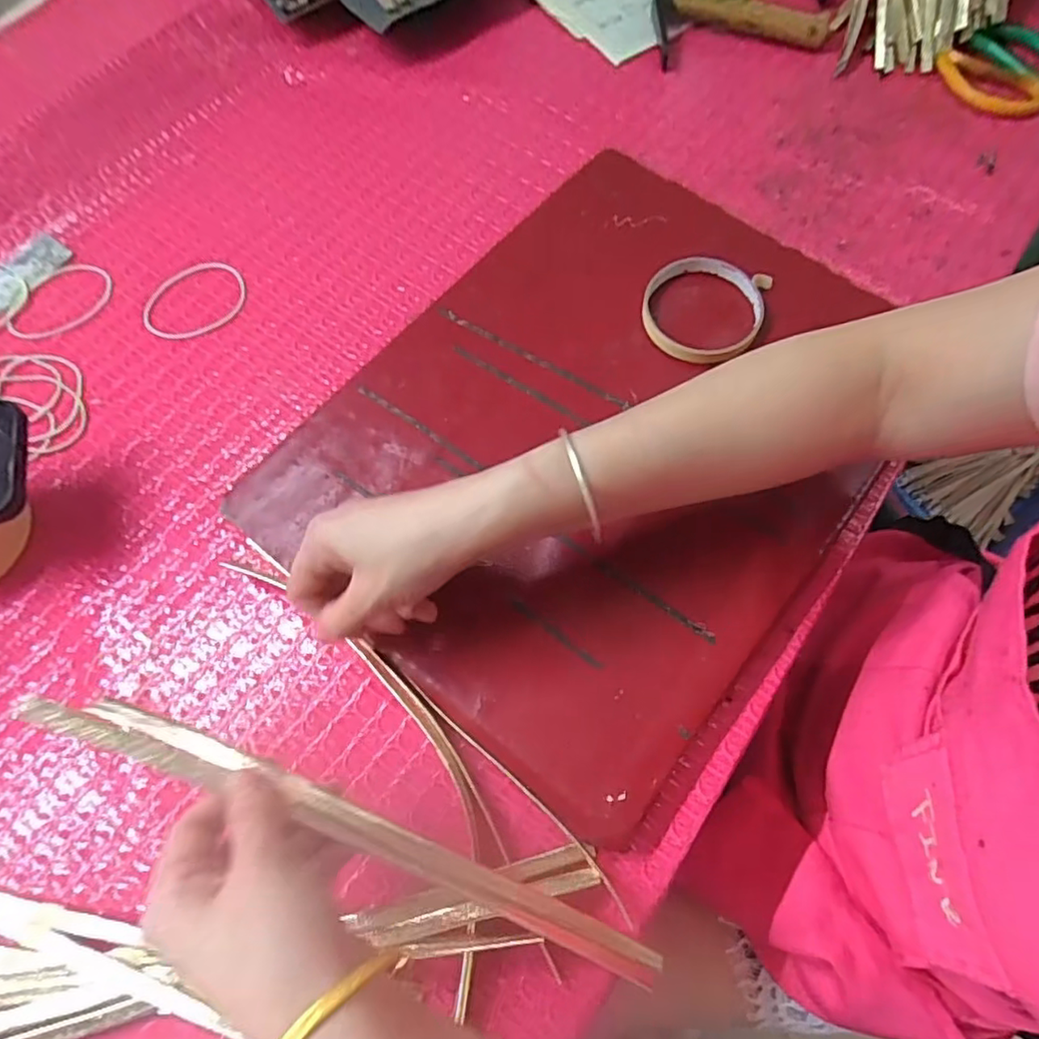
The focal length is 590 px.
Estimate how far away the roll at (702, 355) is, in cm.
40.1
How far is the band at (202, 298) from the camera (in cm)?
42.5
